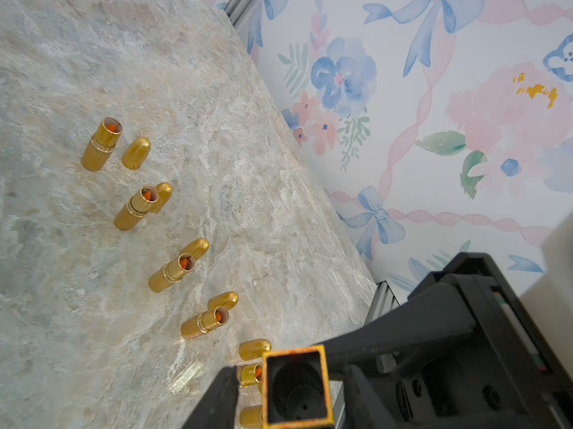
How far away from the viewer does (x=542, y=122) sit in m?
0.461

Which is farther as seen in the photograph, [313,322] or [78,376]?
[313,322]

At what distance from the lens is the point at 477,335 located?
10.3 centimetres

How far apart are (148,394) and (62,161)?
0.704 feet

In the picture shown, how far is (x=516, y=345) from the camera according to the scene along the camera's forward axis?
0.098 m

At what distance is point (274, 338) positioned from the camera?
13.93 inches

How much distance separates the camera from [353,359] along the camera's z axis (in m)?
0.105

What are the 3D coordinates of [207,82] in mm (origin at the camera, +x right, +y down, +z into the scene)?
(-135, -212, 475)

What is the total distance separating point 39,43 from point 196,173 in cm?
19.4

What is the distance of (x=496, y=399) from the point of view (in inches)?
3.78

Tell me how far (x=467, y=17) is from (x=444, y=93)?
0.379 ft

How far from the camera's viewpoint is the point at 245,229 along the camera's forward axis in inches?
15.69

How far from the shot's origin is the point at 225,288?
332 millimetres

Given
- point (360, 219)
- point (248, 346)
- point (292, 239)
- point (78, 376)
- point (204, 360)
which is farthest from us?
point (360, 219)

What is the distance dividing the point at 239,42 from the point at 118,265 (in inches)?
21.78

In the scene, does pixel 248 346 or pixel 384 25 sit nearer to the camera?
pixel 248 346

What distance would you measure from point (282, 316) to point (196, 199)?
0.191 metres

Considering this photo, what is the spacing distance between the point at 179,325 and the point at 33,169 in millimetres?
183

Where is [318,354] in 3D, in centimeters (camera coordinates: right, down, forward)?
(1.1, 4.7, 9.5)

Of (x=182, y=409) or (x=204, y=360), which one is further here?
(x=204, y=360)

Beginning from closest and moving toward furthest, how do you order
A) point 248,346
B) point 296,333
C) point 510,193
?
1. point 248,346
2. point 296,333
3. point 510,193

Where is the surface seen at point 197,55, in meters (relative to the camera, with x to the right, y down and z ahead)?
(-0.155, -0.259, 0.485)

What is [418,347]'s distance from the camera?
108mm
